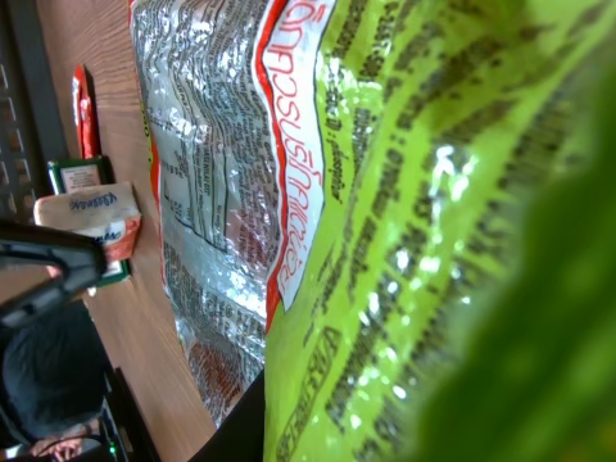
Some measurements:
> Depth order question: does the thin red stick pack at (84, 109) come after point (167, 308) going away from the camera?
Yes.
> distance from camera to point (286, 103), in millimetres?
Around 66 mm.
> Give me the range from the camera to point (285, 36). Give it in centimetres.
Around 6.4 cm.
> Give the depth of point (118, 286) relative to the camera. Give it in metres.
Around 0.405 m.
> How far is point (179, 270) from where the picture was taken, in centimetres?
Around 13.6 cm.
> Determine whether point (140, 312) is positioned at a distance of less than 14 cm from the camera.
No.
